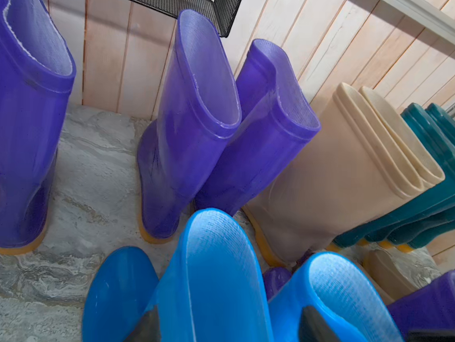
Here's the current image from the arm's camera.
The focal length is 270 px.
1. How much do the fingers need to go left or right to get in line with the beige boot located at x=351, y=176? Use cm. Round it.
15 cm right.
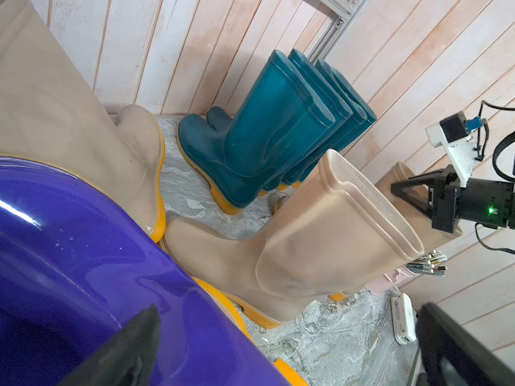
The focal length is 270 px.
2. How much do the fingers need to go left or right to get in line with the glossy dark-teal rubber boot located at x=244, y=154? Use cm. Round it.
8 cm left.
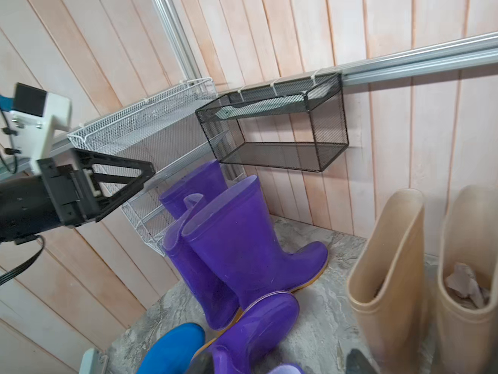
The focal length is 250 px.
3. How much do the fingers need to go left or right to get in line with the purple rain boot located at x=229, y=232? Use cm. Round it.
10 cm left.
